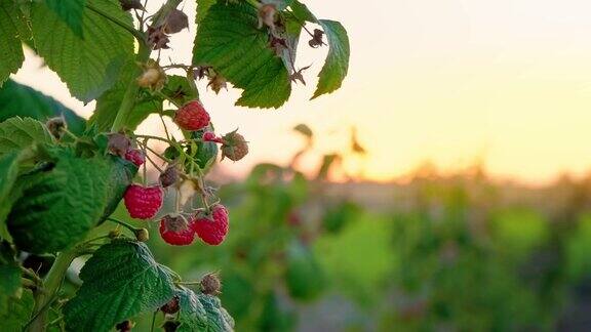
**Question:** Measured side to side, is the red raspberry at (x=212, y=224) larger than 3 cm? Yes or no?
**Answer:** no

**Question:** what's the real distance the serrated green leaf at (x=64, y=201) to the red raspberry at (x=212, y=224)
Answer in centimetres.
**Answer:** 11.7 cm

